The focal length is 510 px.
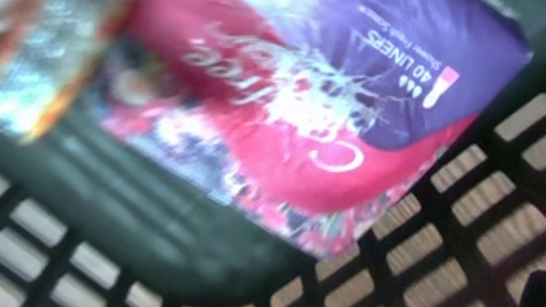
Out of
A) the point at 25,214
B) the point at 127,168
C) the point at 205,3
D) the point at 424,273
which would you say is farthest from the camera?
the point at 127,168

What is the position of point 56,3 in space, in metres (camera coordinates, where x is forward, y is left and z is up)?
(0.174, 0.078, 0.054)

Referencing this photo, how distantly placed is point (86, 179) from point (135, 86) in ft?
0.314

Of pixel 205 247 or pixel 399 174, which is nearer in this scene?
pixel 399 174

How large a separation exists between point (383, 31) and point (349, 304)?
0.404 ft

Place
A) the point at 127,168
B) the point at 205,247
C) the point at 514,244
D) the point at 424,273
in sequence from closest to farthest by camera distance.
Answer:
1. the point at 514,244
2. the point at 424,273
3. the point at 127,168
4. the point at 205,247

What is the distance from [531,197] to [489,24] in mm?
69

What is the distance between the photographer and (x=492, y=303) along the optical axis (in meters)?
0.185

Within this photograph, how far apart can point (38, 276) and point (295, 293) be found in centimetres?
12.2

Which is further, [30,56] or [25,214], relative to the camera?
[25,214]

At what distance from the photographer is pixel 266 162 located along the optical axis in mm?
194

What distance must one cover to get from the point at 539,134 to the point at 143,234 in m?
0.197

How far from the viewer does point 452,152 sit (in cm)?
24.4

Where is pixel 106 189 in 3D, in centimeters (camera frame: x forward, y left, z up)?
(26.1, 8.7, -1.9)

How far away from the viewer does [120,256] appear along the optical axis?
0.267 meters

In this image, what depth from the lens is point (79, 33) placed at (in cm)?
17.5

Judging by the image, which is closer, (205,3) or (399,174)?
(205,3)

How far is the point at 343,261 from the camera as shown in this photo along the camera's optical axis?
9.83 inches

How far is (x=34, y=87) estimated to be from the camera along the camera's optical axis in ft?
0.586

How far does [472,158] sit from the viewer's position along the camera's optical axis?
0.233m

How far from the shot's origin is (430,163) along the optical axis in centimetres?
20.4

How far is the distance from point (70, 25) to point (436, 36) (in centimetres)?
13.0

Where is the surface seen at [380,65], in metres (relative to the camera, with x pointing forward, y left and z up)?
(0.179, -0.038, 0.031)
